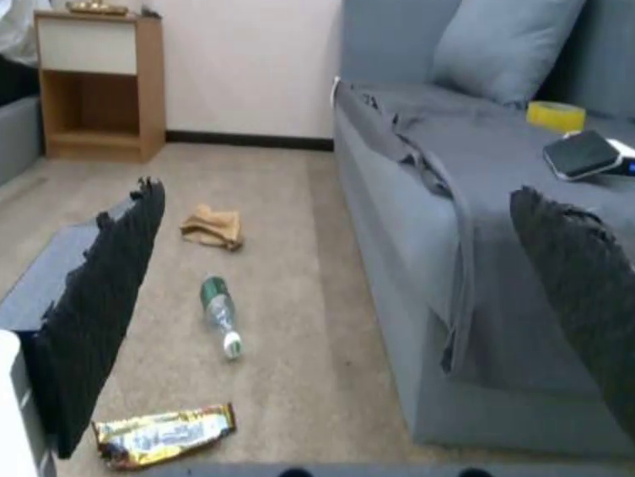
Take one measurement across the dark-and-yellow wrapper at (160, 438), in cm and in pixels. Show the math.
Actual span ≈ 19.3 cm
Edge pixels: (97, 447), (235, 429)
Span in the image = √((235 - 97)² + (447 - 429)²) = 139 px
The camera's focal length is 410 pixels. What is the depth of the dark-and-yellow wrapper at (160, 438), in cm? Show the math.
Depth = focal length × actual span / span in the image = 410 × 19.3 / 139 = 56.9 cm
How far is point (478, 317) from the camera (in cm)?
48.8
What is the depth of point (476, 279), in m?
0.481
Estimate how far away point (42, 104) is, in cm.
161.2
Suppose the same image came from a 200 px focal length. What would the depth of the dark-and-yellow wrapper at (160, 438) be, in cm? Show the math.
Depth = focal length × actual span / span in the image = 200 × 19.3 / 139 = 27.8 cm
